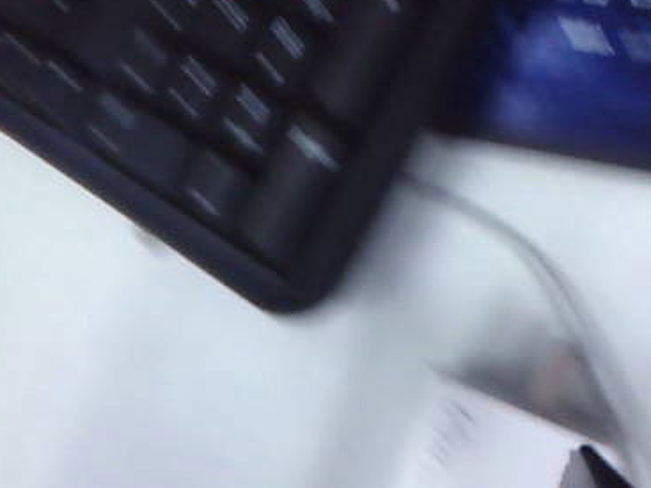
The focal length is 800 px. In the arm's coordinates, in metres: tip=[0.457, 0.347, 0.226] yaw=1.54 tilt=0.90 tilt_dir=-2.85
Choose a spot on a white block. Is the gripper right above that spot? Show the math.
White block: at (470, 472)
Going straight down, the gripper lands at: (444, 422)
Gap right in the picture ≈ 0.005 m
Gap up in the picture ≈ -0.010 m
Picture right, in the arm's axes = (cos(yaw), sin(yaw)) = (cos(1.54), sin(1.54)) = (0.031, 1.000)
Picture up, in the arm's axes = (-sin(yaw), cos(yaw)) = (-1.000, 0.031)
Move = gap right · picture right + gap up · picture up = 0.005 · (0.031, 1.000) + (-0.010) · (-1.000, 0.031) = (0.010, 0.005) m
Goal = tip + move = (0.457, 0.347) + (0.010, 0.005) = (0.467, 0.352) m
Length of the move = √(0.010² + 0.005²) = 0.011 m
Lined up (within 0.02 m)? 0.011 < 0.02, so yes
